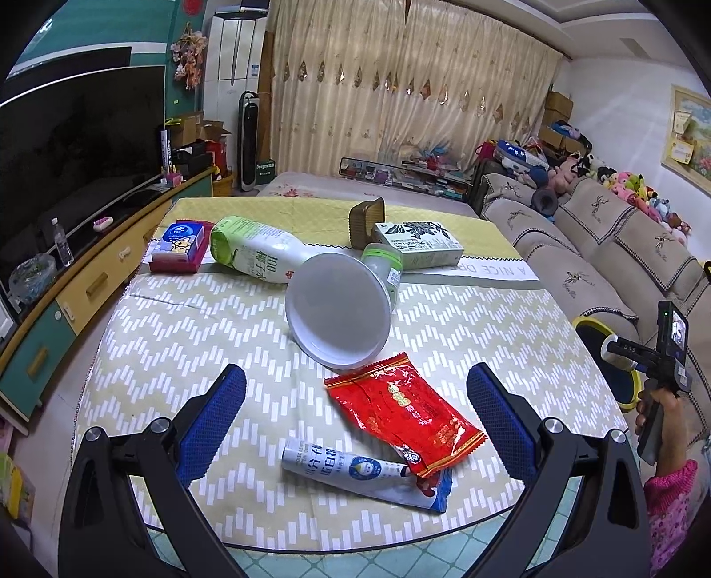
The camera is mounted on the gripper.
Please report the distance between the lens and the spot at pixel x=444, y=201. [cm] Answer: 233.0 cm, roughly.
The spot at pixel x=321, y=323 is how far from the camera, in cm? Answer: Somewhere near 23.8 cm.
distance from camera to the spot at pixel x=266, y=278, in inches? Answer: Approximately 11.5 in.
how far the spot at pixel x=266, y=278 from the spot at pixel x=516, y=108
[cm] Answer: Just about 313.7 cm.
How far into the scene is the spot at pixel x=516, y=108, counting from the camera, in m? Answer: 1.992 m or so.
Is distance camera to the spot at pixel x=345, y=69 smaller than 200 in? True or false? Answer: True.
